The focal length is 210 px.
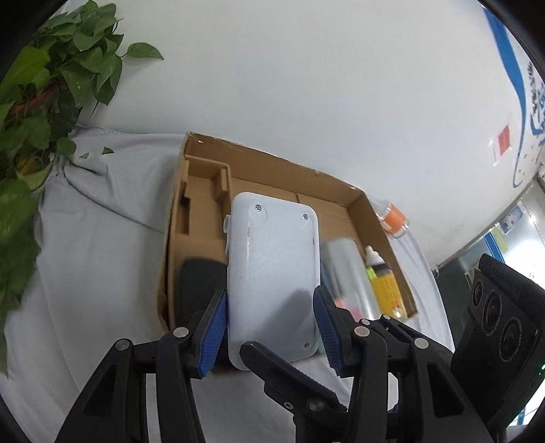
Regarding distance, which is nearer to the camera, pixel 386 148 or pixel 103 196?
pixel 103 196

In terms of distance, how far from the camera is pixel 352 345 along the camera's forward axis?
72 mm

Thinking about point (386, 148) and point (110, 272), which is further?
point (386, 148)

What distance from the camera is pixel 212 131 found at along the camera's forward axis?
43.4 centimetres

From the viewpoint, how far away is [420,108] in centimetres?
43.7

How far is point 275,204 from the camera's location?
14.2cm

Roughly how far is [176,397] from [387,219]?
28.21 inches

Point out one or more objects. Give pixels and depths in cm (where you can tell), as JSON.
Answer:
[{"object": "black mouse", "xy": [201, 276]}, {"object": "orange-banded jar", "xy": [393, 218], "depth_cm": 61.6}, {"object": "open cardboard box", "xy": [273, 164], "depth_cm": 41.7}]

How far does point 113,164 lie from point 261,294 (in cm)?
35.2

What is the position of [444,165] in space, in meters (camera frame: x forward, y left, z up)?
(0.661, -0.768, 0.311)

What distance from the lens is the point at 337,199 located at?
1.818 ft

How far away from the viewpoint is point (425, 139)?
1.768 feet

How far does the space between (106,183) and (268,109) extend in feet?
1.212

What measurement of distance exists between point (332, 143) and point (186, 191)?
0.424 metres

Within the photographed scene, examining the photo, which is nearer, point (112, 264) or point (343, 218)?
point (112, 264)

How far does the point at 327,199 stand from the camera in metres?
0.543

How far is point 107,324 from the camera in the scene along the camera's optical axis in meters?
0.166

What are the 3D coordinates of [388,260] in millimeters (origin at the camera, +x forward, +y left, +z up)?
(447, -280, -61)
